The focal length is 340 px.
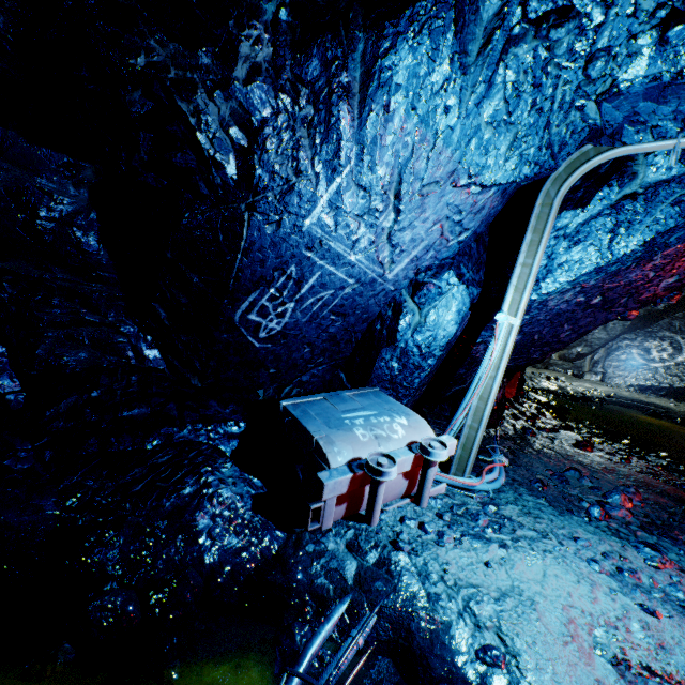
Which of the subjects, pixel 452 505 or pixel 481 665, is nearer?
pixel 481 665

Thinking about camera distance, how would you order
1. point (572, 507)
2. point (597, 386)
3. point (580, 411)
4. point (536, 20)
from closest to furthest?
1. point (536, 20)
2. point (572, 507)
3. point (580, 411)
4. point (597, 386)

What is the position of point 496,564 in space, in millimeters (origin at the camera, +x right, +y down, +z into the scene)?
(1229, 1777, 2740)

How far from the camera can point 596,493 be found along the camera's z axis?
14.1 feet

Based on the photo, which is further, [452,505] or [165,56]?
[452,505]

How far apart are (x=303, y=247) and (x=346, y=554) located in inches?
100

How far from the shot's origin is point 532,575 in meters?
2.70

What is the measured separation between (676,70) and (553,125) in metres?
0.76

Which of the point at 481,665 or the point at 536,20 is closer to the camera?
the point at 481,665

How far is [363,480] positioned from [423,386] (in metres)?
2.02

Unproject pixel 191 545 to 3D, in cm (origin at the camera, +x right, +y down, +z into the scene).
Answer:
(-102, 137, 232)

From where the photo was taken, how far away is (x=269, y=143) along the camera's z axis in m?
2.40

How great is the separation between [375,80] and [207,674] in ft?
11.9

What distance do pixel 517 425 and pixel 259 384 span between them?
537 cm

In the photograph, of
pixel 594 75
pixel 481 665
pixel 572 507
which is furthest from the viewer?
pixel 572 507

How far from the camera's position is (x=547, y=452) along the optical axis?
5.62m

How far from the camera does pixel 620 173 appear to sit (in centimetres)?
322

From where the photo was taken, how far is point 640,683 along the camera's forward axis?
202 centimetres

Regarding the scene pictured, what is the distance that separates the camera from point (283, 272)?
3.18 meters

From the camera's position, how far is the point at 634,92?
2623mm

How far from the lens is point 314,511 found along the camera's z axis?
2861 mm

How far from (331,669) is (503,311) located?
3345mm

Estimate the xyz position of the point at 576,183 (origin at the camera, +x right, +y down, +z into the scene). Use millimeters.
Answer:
(2377, -1615, 3480)
